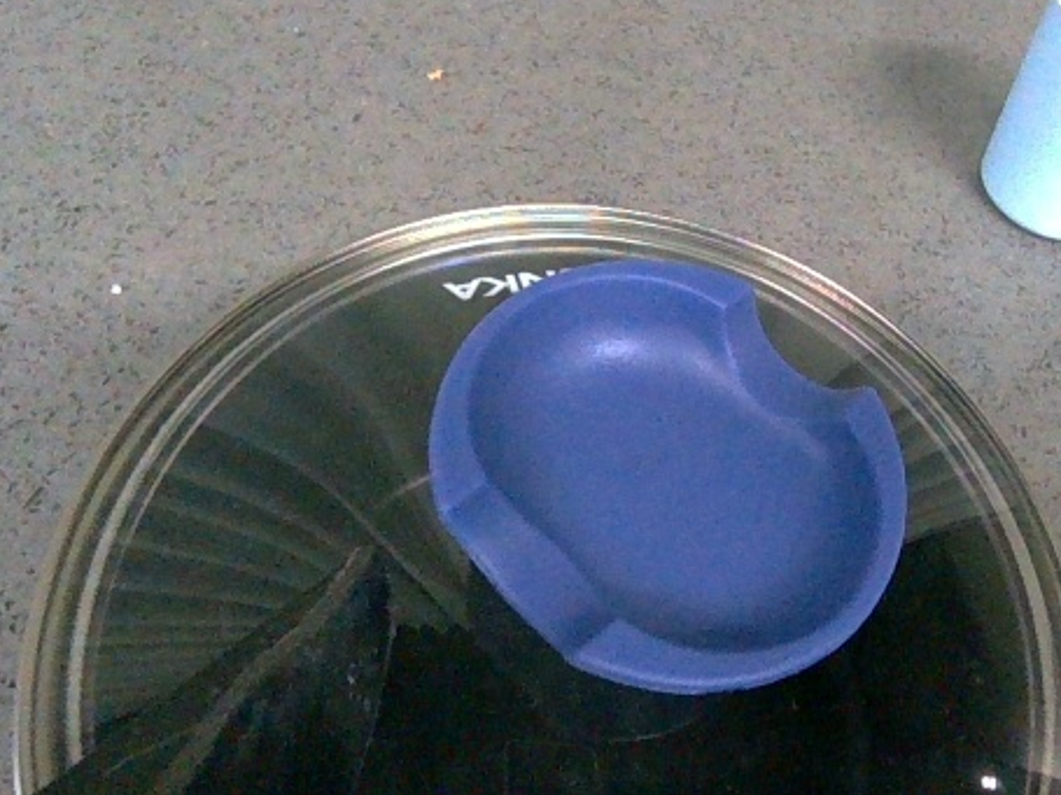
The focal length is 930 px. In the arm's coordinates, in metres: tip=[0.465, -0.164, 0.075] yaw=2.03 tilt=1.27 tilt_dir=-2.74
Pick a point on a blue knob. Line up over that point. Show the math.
Blue knob: at (668, 479)
Going straight down, the gripper lands at: (727, 628)
Error right in the picture ≈ -0.007 m
Error up in the picture ≈ 0.020 m
Picture right, in the arm's axes = (cos(yaw), sin(yaw)) = (cos(2.03), sin(2.03)) = (-0.443, 0.896)
Picture up, in the arm's axes = (-sin(yaw), cos(yaw)) = (-0.896, -0.443)
Move = error right × picture right + error up × picture up = -0.007 × (-0.443, 0.896) + 0.020 × (-0.896, -0.443) = (-0.015, -0.015) m
New position = tip + move = (0.465, -0.164) + (-0.015, -0.015) = (0.450, -0.179) m
Distance to move = √((-0.015)² + (-0.015)²) = 0.021 m
Lined up to begin with (within 0.02 m)? 0.021 ≥ 0.02, so no
